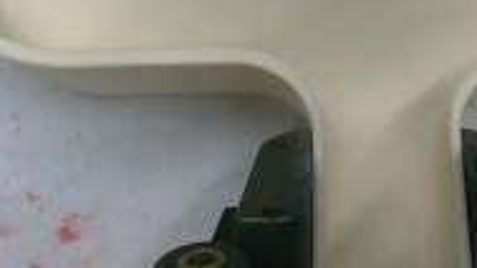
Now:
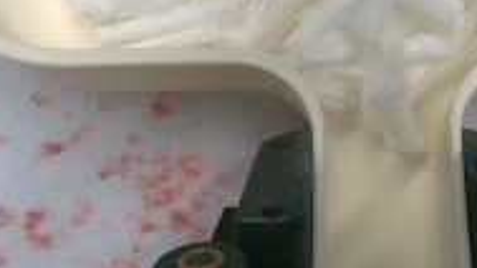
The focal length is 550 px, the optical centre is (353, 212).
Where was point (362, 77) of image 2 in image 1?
moved
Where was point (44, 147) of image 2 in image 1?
out of view
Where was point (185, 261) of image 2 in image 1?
on the gripper
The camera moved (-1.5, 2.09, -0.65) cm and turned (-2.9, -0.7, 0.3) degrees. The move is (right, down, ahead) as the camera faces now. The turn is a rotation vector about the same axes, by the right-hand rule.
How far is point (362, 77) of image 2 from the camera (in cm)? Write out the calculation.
Match in image 1: it moved, so can't triangulate
Estimated depth ≈ 10.2 cm
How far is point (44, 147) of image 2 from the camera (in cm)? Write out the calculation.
Match in image 1: out of view, so can't triangulate
Estimated depth ≈ 11.6 cm
